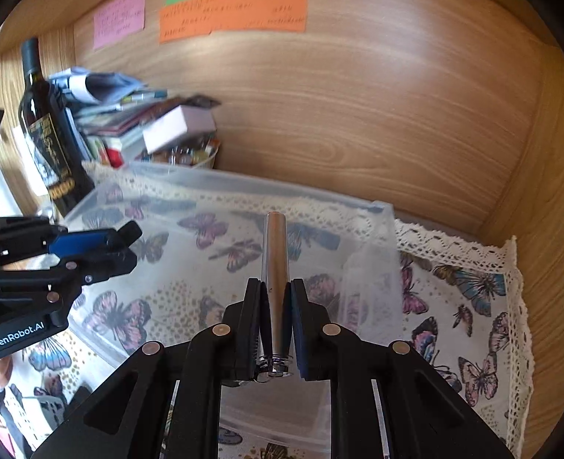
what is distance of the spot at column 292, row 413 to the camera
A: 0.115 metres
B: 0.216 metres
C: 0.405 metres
A
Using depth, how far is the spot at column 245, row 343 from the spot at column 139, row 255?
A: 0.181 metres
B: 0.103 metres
A
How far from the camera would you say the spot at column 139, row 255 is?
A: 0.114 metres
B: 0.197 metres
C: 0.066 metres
B
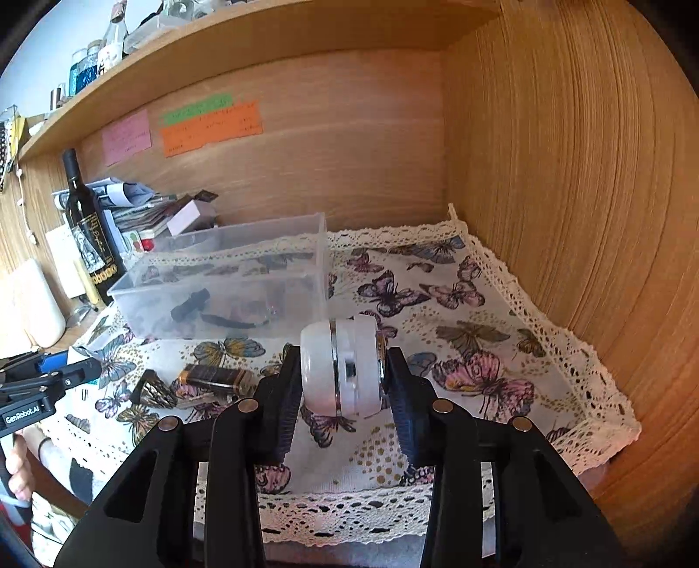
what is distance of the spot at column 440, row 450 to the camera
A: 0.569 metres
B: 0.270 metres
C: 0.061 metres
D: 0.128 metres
C
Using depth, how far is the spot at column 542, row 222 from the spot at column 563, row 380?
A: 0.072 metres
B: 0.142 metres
B
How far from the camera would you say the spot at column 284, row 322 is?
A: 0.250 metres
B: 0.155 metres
A
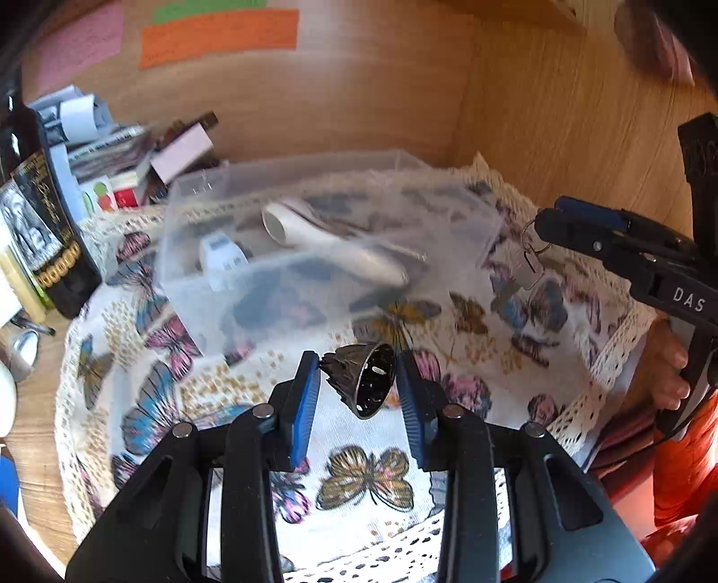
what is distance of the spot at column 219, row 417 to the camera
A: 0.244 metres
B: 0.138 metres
B
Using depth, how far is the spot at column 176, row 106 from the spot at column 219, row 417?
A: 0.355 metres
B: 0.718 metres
A
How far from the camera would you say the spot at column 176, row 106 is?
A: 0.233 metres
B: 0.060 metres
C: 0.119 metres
A
